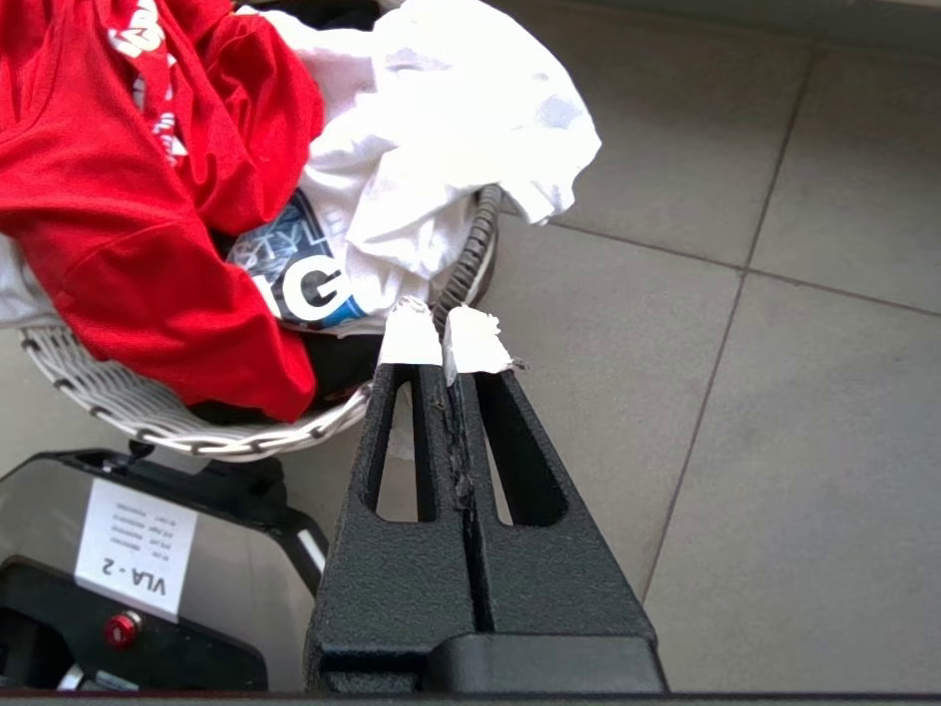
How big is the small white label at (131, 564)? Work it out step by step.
Actual size ~ 9.4 cm
Endpoints: (124, 603), (146, 494)
Apparent size = sqrt((146 - 124)**2 + (603 - 494)**2) = 111 px
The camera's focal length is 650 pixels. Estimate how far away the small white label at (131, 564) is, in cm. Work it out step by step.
Distance = focal length * actual size / apparent size = 650 * 9.4 / 111 = 55.0 cm
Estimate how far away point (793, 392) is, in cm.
64.6
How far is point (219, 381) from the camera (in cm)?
40.5
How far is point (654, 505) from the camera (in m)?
0.680
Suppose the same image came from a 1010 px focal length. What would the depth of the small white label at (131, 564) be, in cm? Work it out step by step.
Distance = focal length * actual size / apparent size = 1010 * 9.4 / 111 = 85.5 cm
